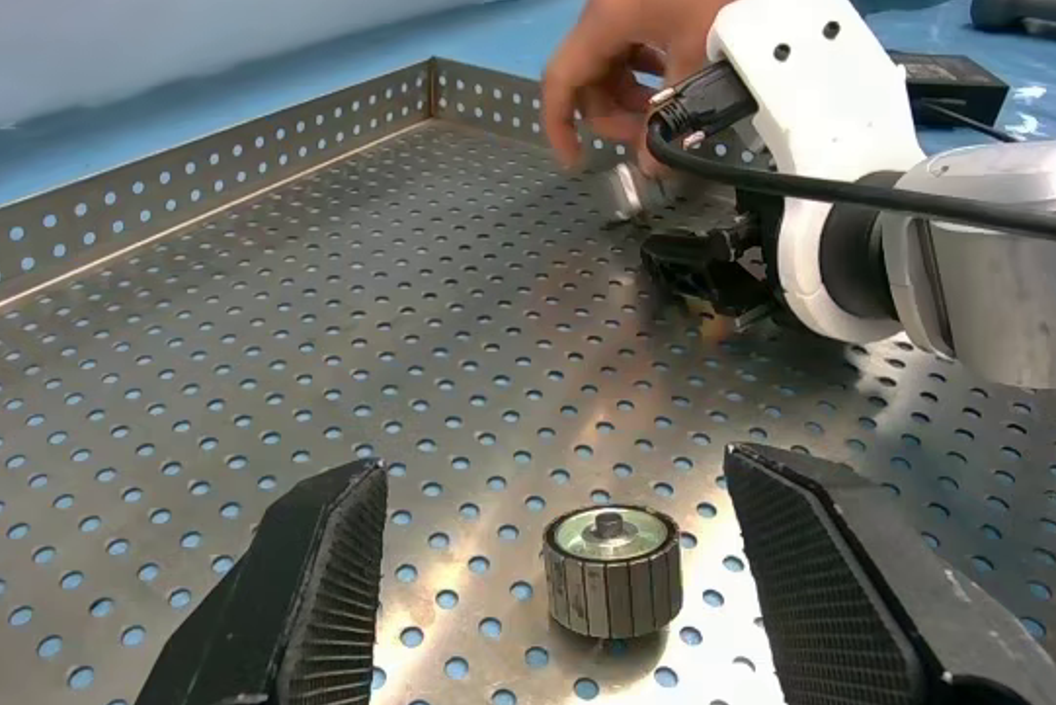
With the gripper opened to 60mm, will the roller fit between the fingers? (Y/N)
Y
